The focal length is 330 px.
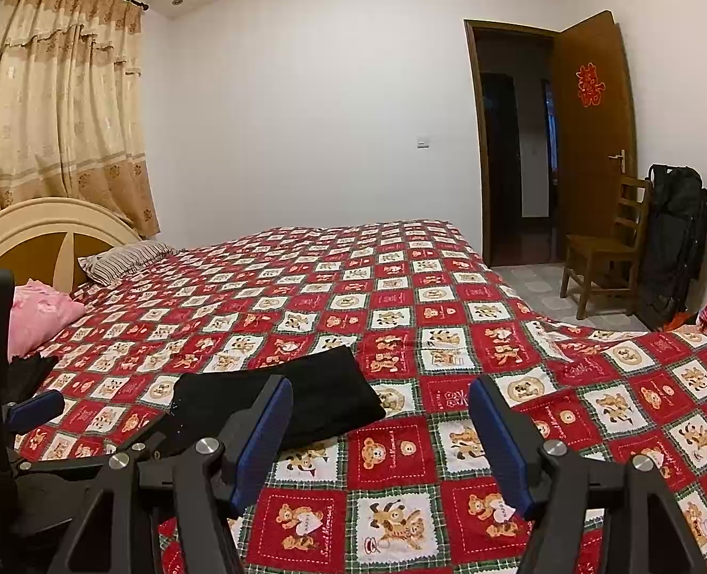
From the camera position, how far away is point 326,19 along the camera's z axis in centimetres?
184.7

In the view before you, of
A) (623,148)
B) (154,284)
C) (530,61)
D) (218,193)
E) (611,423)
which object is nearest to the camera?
(611,423)

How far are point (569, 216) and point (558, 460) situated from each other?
279.4 cm

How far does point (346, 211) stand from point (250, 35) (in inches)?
65.03

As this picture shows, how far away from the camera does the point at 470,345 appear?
505 mm

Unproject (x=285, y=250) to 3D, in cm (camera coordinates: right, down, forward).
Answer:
(-28.5, -15.3, 134.2)

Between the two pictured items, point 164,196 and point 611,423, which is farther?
point 164,196

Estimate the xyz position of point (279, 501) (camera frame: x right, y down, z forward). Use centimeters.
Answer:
(-8.1, 22.2, 28.1)

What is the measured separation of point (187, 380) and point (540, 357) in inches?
21.06

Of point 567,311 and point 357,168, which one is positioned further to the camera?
point 357,168

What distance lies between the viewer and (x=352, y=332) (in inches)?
23.69

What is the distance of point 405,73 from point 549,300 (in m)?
1.911

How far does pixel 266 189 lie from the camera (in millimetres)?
2274

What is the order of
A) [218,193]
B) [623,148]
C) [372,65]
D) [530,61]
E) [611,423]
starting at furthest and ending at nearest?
[530,61]
[218,193]
[372,65]
[623,148]
[611,423]

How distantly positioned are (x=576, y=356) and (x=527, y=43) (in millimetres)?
3022

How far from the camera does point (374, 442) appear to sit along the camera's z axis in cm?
34.8

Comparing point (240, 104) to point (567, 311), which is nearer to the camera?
point (567, 311)

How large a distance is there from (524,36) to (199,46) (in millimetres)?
2634

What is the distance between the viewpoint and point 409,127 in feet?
7.117

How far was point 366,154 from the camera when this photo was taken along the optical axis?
223.5 centimetres

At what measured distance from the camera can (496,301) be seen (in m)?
0.641

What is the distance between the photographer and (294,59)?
77.22 inches

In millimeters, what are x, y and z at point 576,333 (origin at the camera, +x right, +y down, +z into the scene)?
(486, 100, 589)
